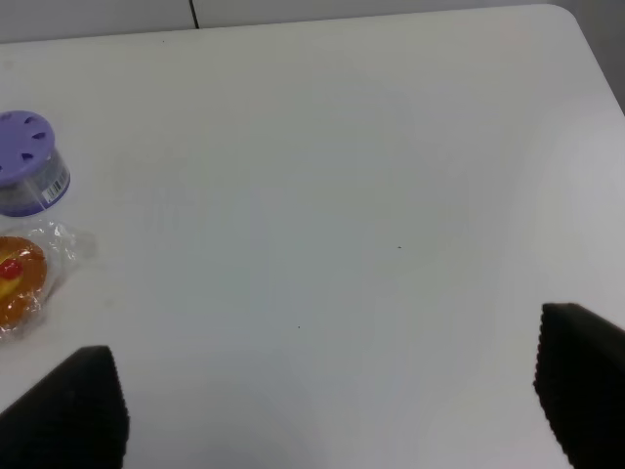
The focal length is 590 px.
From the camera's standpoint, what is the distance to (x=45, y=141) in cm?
46.7

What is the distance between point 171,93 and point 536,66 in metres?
0.359

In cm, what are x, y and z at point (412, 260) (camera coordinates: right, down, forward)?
(7.4, 1.9, 45.2)

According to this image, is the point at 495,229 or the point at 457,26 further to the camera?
the point at 457,26

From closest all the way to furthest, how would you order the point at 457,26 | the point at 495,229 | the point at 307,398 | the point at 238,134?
the point at 307,398
the point at 495,229
the point at 238,134
the point at 457,26

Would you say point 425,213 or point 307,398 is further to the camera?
point 425,213

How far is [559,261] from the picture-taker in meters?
0.449

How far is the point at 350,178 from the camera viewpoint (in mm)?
505

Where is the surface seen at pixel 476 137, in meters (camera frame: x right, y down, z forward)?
(0.144, -0.087, 0.532)

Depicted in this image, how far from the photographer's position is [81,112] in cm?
56.0

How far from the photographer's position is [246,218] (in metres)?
0.480

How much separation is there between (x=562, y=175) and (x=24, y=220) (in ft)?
1.451

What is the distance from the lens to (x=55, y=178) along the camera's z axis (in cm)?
48.6

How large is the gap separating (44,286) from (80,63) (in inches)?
10.68

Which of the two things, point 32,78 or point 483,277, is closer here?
point 483,277

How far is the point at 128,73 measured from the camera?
0.594m

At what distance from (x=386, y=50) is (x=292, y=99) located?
12.0cm

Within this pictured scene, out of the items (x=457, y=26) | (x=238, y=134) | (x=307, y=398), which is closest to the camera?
(x=307, y=398)

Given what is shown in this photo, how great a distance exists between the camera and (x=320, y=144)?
531 millimetres

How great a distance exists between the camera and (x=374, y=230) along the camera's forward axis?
47.0cm

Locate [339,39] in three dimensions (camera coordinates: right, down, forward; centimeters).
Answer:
(2.6, -20.4, 62.5)

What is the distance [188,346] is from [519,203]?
28.2 cm

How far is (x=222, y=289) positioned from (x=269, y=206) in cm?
8.5
